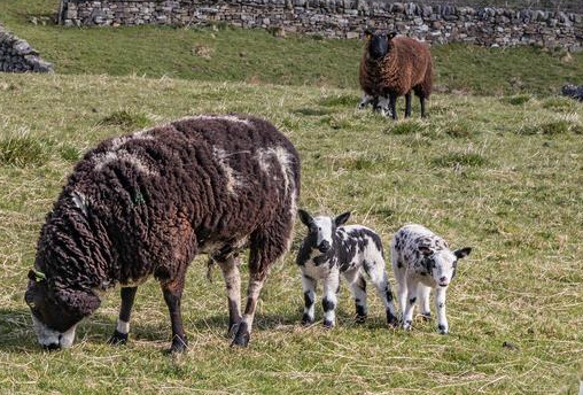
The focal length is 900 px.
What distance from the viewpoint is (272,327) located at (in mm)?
7957

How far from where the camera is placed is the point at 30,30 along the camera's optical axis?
16651mm

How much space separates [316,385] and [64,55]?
500 inches

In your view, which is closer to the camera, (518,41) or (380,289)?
(380,289)

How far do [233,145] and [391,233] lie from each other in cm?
345

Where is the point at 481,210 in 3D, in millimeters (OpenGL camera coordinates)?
(2297, -160, -10908)

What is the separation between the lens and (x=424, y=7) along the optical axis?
13.0m

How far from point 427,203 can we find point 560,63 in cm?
925

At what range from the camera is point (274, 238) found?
7622mm

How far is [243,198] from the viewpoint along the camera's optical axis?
727 centimetres

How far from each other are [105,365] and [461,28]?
12372 mm

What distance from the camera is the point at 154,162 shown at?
700 centimetres

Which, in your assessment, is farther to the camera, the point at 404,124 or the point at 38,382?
the point at 404,124

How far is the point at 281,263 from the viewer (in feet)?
27.5

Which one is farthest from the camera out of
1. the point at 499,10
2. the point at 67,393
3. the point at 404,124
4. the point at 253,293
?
the point at 404,124

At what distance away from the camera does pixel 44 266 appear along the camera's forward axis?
7047mm

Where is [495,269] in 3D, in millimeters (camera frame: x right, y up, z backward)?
(2102, -740, -9300)

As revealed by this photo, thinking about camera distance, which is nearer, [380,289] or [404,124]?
[380,289]

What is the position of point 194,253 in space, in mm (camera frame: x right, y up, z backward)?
(-771, -443, -7163)

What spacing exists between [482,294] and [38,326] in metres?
4.17

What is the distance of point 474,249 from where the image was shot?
32.0ft

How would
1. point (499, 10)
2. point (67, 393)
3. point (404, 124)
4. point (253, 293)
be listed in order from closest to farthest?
point (67, 393) → point (253, 293) → point (499, 10) → point (404, 124)

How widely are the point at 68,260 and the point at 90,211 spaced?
1.35 ft
